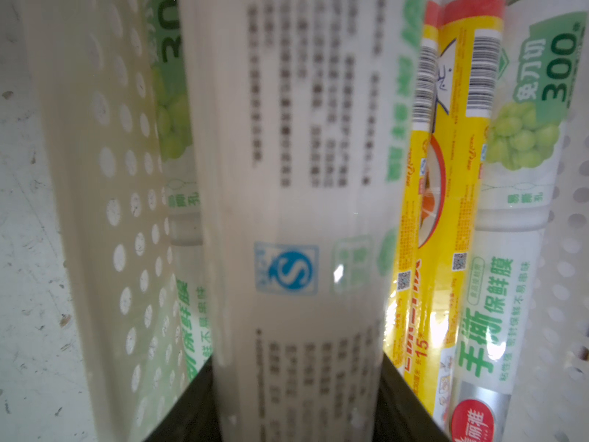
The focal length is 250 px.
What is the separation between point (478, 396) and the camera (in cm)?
16.9

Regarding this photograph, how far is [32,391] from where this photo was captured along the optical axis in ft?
0.50

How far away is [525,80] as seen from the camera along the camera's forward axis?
0.429 ft

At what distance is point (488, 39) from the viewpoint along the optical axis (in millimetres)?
125

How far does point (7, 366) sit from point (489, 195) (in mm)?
299

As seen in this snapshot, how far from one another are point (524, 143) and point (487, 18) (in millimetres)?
65

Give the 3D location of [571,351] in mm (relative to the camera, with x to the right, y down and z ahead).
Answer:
(176, 78, 154)

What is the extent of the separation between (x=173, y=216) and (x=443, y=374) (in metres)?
0.19

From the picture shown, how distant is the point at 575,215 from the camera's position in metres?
0.15

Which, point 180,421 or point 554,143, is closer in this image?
point 180,421

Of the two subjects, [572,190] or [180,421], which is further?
[572,190]

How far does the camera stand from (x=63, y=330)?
0.489ft

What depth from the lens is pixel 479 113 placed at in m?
0.13

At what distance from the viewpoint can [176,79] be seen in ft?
0.31

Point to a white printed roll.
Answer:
[290, 229]

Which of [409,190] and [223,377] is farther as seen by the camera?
[409,190]

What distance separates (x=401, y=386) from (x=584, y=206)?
0.17 meters

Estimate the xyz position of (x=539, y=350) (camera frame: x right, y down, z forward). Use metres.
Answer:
(0.169, 0.084, 0.167)
